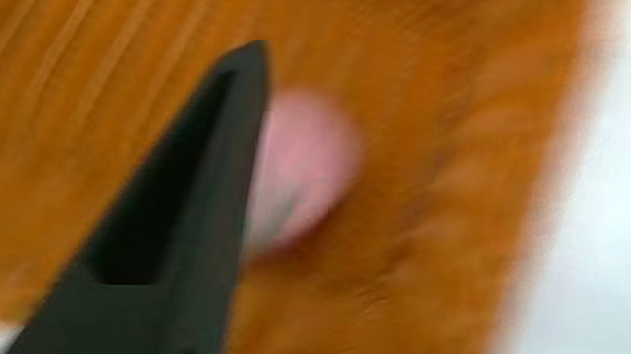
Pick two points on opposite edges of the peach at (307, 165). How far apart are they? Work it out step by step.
Actual size ≈ 6.8 cm
Endpoints: (293, 243), (320, 98)
Size in the image = √((320 - 293)² + (243 - 98)²) = 147 px
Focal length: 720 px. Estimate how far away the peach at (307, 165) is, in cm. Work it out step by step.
Depth = focal length · actual size / size in the image = 720 · 6.8 / 147 = 33.3 cm
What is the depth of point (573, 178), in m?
0.339
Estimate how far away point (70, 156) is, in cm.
34.6
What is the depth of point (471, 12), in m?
0.340
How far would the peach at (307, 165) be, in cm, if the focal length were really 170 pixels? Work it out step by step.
Depth = focal length · actual size / size in the image = 170 · 6.8 / 147 = 7.9 cm
